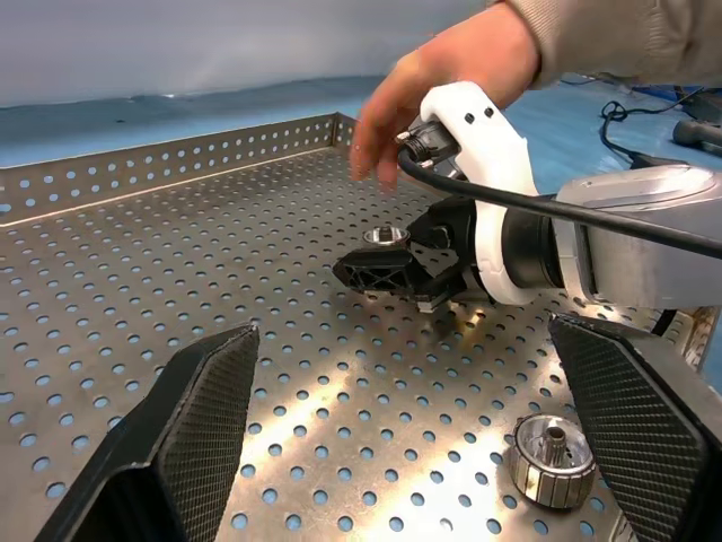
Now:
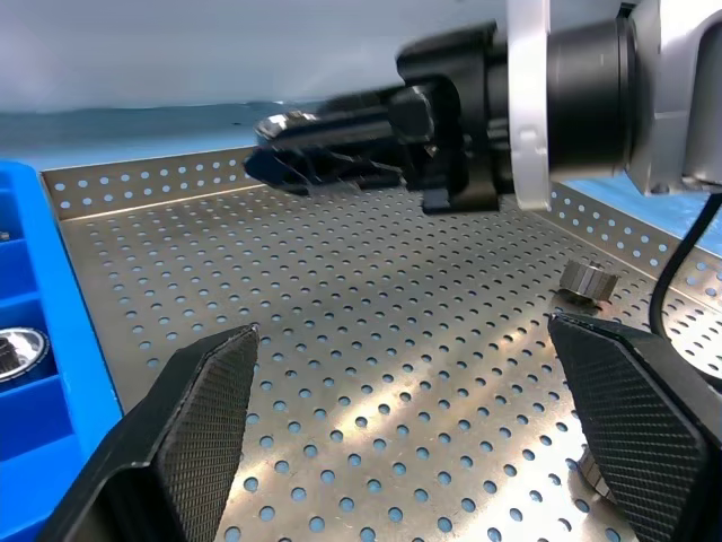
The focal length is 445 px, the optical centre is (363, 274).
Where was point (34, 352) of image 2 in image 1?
out of view
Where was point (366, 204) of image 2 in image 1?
[271, 202]
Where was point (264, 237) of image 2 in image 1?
[154, 249]
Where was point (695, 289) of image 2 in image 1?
hidden
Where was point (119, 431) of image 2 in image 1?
on the gripper
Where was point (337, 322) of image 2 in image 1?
hidden
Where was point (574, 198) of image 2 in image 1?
hidden
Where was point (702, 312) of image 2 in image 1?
hidden
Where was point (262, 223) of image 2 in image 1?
[151, 233]
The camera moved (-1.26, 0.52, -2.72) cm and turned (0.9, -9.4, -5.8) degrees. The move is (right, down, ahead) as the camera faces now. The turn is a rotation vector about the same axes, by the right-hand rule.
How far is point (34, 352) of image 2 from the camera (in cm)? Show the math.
Same point in image 1: out of view, so can't triangulate
Depth by eye ≈ 20.4 cm
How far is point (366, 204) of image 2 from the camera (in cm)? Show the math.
Same point in image 1: (271, 202)
Lens distortion: small
Corrected for the turn = (271, 202) rotated by (-0.9, 9.4, 5.8) degrees = (352, 205)
Disparity in x = 352 - 366 = -14 px
Pixels from centre = 352 - 363 = -11 px
Depth = (focal length * move right - pixels from centre * move ahead) / disparity = (445 * (-1.26) - (-11) * (-2.72)) / (-14) = (-560.7 - 29.92) / (-14) = -590.62 / (-14) = 42.2 cm
